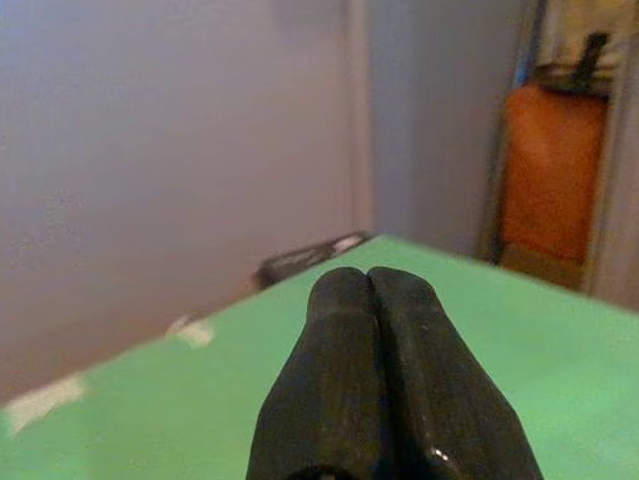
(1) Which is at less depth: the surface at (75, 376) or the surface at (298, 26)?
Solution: The surface at (75, 376).
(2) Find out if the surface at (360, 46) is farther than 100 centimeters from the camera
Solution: No.
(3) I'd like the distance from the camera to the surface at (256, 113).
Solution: 79.1 centimeters.
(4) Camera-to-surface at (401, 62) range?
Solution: 89.1 centimeters.
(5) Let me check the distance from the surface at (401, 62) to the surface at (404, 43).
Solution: 3.1 centimeters.
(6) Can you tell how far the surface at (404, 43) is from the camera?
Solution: 88.2 centimeters.
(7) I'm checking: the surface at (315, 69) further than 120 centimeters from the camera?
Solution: No.
